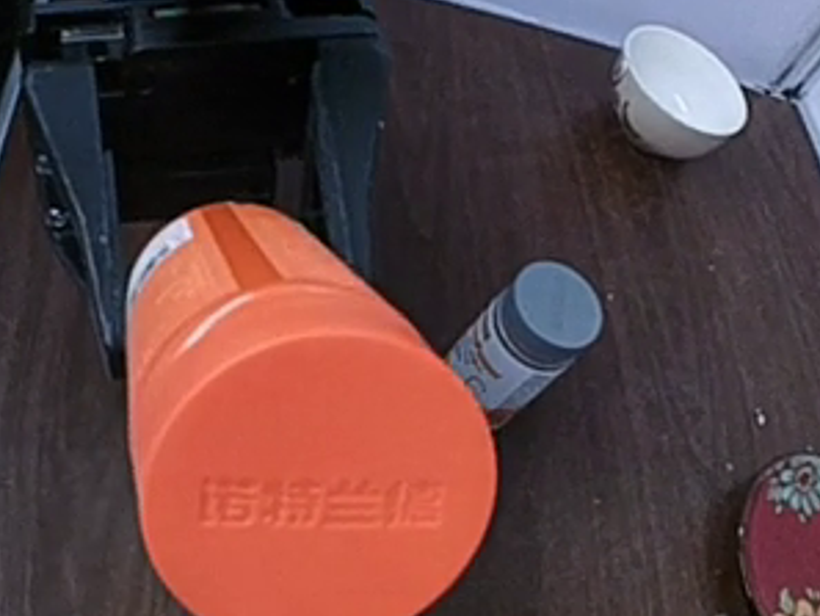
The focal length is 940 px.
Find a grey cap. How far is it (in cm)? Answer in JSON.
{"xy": [550, 313], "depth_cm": 45.7}
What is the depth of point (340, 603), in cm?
12.7
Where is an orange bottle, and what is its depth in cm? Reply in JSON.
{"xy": [310, 451], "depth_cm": 12.2}
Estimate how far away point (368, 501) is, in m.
0.125
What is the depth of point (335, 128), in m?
0.236
